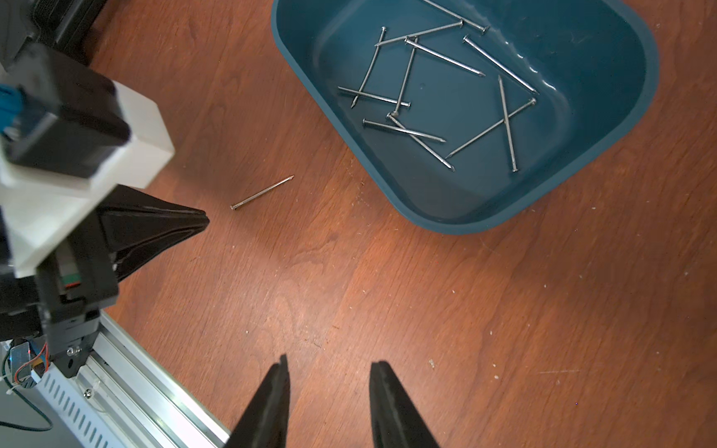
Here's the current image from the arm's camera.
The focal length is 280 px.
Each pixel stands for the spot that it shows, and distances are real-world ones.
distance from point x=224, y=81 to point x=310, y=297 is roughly 23.9 cm
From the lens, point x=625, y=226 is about 21.8 cm away.
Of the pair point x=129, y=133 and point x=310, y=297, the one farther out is point x=310, y=297.
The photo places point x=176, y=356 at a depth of 28.3 cm.
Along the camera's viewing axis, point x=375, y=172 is 18.7 cm out.
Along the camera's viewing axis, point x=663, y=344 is 20.8 cm out.
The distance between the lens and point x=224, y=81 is 29.7 cm.
